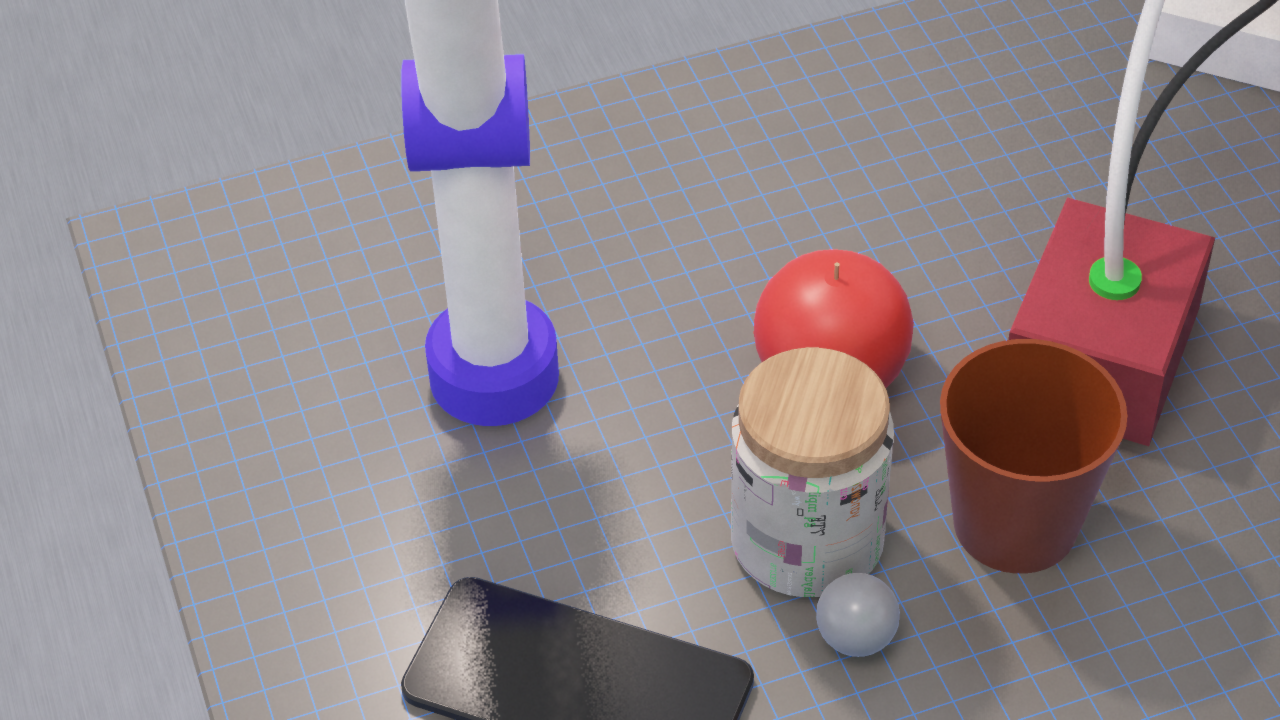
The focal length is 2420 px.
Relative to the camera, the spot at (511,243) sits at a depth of 3.9 feet.
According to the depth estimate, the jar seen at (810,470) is 3.6 feet from the camera.
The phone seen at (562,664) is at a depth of 3.8 feet.
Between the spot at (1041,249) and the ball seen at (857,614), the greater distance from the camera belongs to the spot at (1041,249).
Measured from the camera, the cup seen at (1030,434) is 4.0 feet away.
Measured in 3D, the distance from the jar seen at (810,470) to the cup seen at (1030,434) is 0.5 feet.
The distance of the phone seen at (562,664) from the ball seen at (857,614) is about 0.5 feet.
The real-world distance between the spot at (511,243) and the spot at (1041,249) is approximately 1.1 feet.
